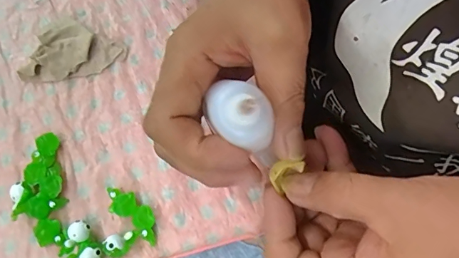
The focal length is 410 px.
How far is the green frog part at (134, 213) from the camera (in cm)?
28.0
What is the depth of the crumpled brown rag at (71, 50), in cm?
32.9
